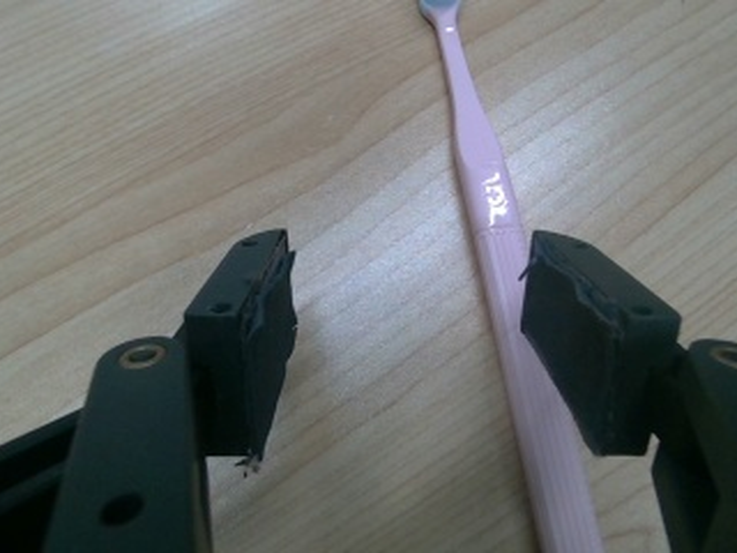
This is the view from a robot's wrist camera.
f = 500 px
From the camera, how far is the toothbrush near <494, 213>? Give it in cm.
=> I'd estimate 13.3cm.
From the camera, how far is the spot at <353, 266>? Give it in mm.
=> Around 132mm.
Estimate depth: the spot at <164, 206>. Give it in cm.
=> 13.7cm or so.
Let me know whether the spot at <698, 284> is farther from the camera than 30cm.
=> No.
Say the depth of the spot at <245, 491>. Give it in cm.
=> I'd say 11.6cm.
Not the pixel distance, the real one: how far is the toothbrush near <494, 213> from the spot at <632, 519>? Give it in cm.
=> Roughly 8.0cm in a straight line.
